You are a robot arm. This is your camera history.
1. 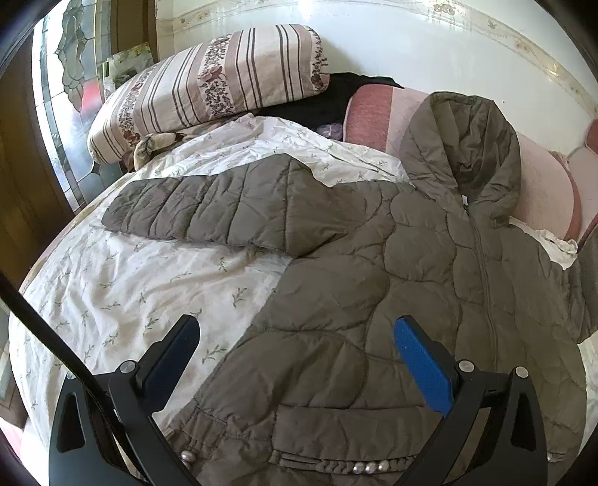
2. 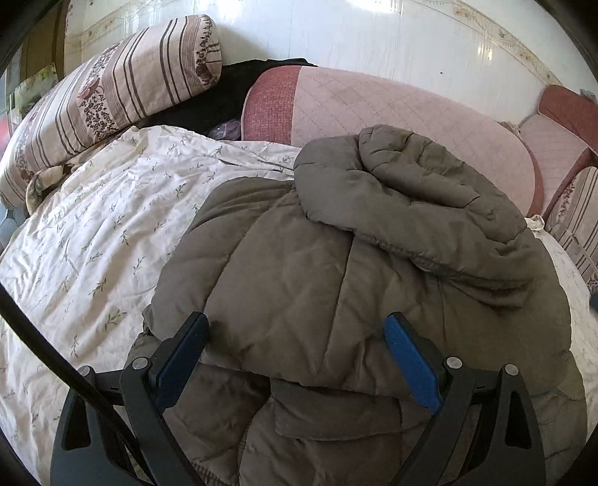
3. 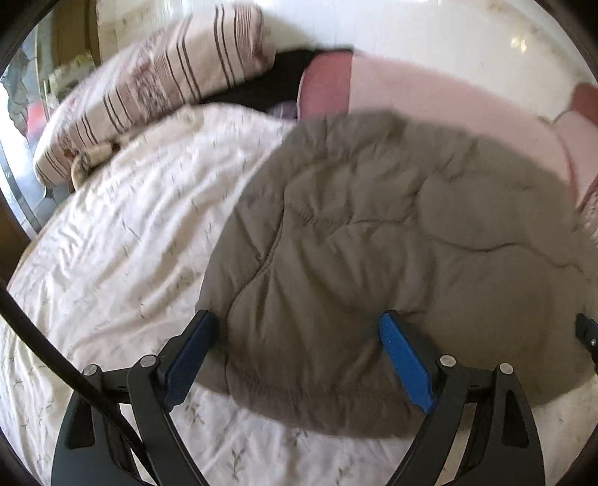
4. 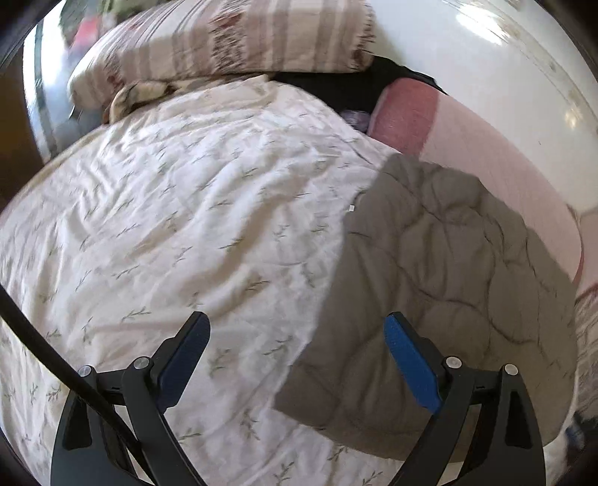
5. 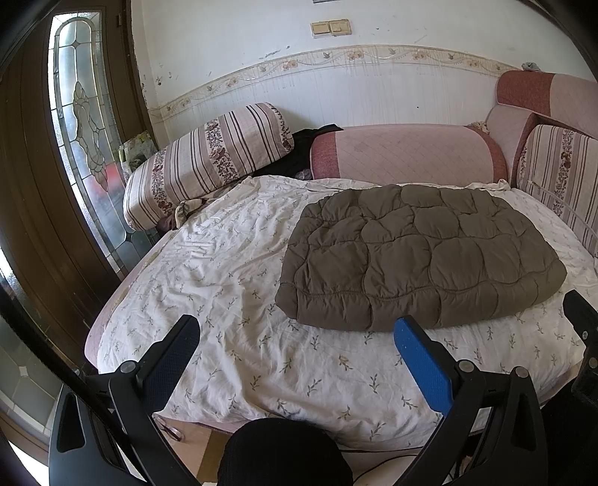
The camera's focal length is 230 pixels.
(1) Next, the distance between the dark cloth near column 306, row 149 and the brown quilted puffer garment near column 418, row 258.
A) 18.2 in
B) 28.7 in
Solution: B) 28.7 in
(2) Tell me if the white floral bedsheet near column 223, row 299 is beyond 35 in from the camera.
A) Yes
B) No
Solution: B) No
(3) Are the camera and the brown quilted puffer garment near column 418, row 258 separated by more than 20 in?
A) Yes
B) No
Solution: B) No
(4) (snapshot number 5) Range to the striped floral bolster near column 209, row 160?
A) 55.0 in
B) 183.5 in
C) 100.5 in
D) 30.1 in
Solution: D) 30.1 in
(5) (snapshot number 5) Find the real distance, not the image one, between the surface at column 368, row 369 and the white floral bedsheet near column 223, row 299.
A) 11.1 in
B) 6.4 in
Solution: A) 11.1 in
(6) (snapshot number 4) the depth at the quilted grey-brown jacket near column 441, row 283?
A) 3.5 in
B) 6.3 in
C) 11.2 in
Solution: B) 6.3 in
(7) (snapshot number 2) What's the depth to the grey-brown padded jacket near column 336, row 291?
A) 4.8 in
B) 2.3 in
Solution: A) 4.8 in
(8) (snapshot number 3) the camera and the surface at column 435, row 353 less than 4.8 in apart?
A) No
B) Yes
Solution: B) Yes
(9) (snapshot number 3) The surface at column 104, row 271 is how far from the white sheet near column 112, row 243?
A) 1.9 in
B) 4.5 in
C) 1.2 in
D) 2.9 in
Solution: A) 1.9 in
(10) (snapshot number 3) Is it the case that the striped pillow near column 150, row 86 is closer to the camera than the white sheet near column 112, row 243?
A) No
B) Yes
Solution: A) No
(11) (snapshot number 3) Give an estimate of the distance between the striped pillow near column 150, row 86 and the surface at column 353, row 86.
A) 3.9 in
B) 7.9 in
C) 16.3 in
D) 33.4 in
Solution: C) 16.3 in
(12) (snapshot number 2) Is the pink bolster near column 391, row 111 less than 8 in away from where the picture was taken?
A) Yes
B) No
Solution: B) No
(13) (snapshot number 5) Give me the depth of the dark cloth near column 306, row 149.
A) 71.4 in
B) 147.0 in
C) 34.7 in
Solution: C) 34.7 in
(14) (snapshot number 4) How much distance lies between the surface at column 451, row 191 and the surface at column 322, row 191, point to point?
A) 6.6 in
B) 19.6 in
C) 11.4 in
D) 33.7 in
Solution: A) 6.6 in
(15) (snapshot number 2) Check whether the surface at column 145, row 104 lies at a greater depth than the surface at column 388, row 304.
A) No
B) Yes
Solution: B) Yes
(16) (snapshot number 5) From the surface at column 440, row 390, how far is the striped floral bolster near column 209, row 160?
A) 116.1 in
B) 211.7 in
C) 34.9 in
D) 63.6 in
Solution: C) 34.9 in
